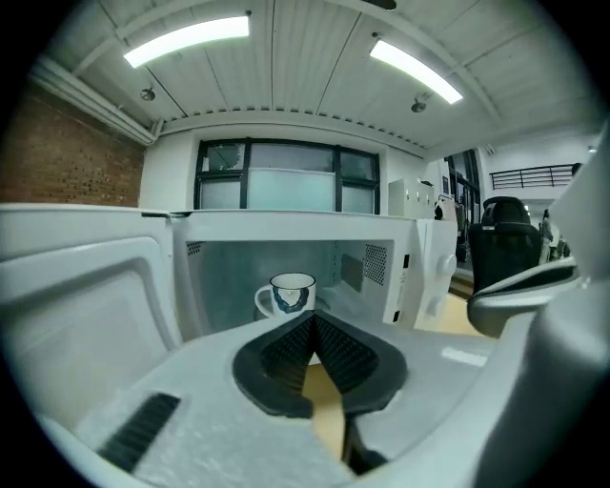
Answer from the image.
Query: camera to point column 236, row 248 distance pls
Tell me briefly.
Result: About 14.8 inches from the camera.
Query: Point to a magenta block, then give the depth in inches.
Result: There isn't a magenta block in this view.
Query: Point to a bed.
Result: The camera can't see the bed from here.
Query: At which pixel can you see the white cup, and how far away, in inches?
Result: column 289, row 294, 7.9 inches
